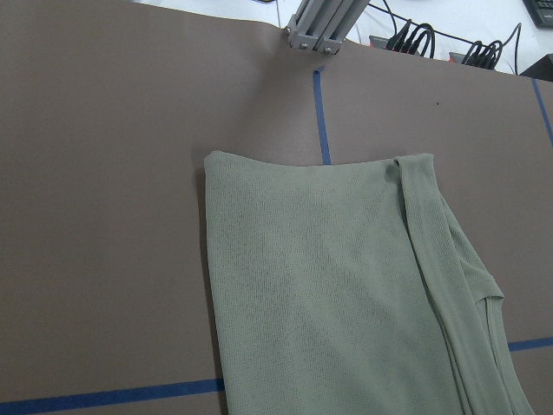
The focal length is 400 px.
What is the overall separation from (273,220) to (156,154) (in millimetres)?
133

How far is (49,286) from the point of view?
32.8 centimetres

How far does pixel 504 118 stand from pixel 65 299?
614mm

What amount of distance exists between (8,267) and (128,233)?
9.5cm

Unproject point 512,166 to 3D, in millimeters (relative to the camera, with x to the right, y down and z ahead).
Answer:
(333, -58, 568)

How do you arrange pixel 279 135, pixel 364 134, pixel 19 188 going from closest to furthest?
1. pixel 19 188
2. pixel 279 135
3. pixel 364 134

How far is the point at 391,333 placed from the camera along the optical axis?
0.411 metres

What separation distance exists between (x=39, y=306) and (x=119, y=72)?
239 mm

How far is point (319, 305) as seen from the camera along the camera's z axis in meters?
0.397

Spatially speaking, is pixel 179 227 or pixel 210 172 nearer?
pixel 179 227

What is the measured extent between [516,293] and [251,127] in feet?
1.236

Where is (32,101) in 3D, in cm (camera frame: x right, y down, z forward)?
(-22.7, -9.9, 37.6)

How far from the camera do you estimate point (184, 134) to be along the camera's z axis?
0.416 m

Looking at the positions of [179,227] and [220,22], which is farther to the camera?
[220,22]

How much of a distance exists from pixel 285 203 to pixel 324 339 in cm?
14.1

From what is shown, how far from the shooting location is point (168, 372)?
1.097 ft

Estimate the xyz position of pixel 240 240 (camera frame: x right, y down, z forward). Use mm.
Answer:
(-36, 33, 394)

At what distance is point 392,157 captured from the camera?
501 millimetres

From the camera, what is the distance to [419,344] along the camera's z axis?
41.6cm

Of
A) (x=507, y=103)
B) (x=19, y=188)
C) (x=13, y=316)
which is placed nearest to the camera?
(x=13, y=316)

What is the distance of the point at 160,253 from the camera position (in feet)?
1.201

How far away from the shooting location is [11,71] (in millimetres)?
379

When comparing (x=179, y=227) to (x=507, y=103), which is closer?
(x=179, y=227)
